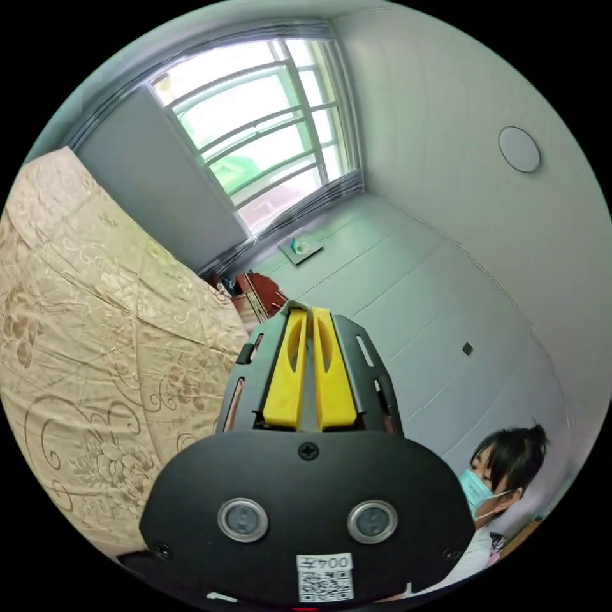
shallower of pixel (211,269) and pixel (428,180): pixel (428,180)
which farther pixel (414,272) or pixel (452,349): pixel (414,272)
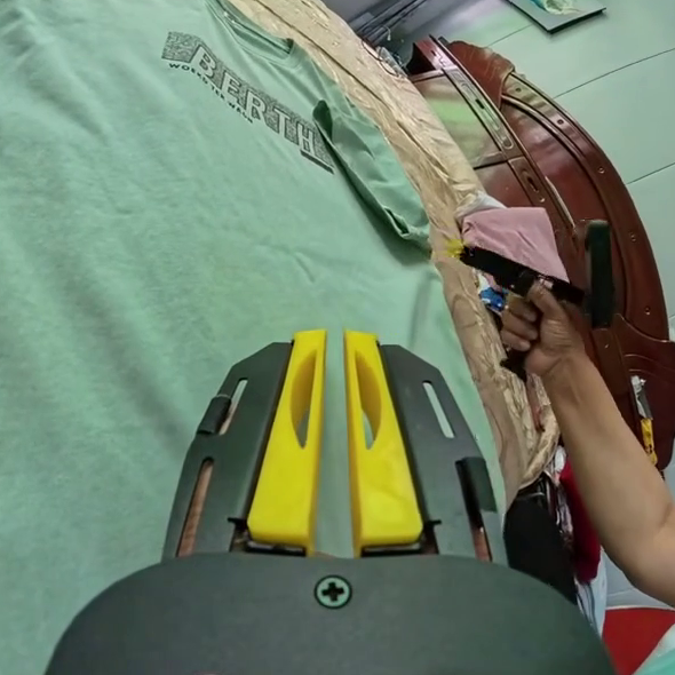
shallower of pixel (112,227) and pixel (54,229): pixel (54,229)
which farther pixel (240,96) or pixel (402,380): pixel (240,96)
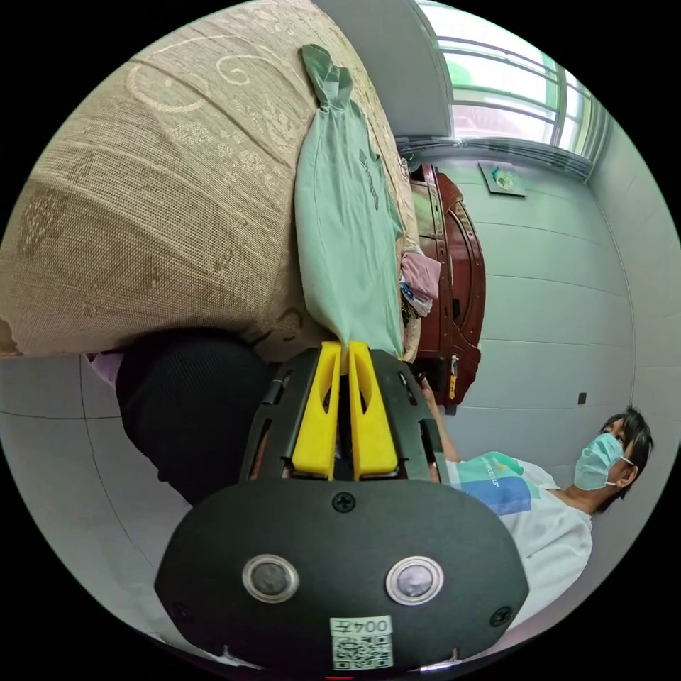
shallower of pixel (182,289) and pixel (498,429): pixel (182,289)
